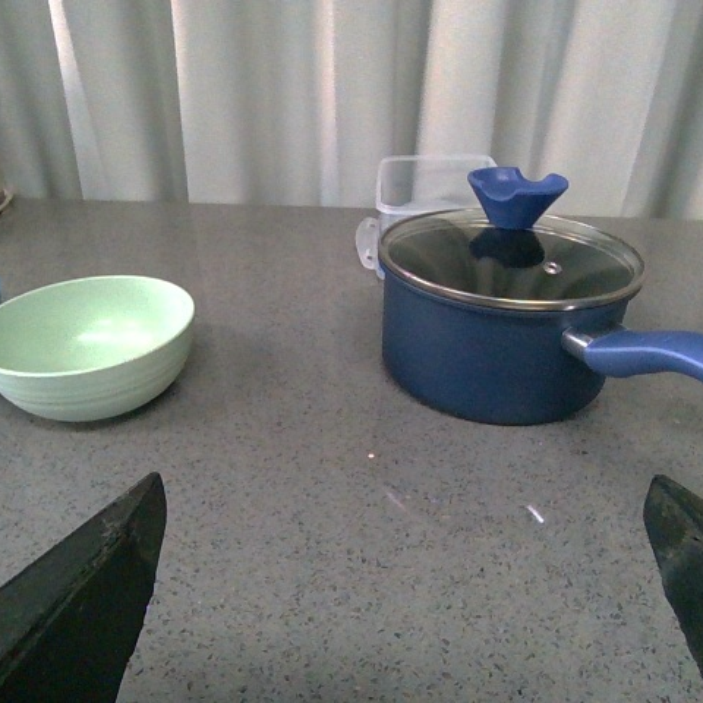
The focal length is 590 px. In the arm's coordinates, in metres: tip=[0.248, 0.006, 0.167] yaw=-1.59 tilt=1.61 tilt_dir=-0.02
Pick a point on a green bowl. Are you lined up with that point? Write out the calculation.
Green bowl: at (79, 350)
Going straight down, the gripper lands: below the image
Error right in the image: about -0.204 m
Error up in the image: about 0.297 m
Image right, in the arm's axes = (cos(yaw), sin(yaw)) = (cos(-1.59), sin(-1.59)) = (-0.019, -1.000)
Image up, in the arm's axes = (-sin(yaw), cos(yaw)) = (1.000, -0.019)
Move = error right * image right + error up * image up = -0.204 * (-0.019, -1.000) + 0.297 * (1.000, -0.019) = (0.301, 0.198) m
Goal = tip + move = (0.248, 0.006) + (0.301, 0.198) = (0.549, 0.204) m
Distance to move = sqrt(0.301^2 + 0.198^2) = 0.360 m
Lined up (within 0.02 m)? 0.360 >= 0.02, so no
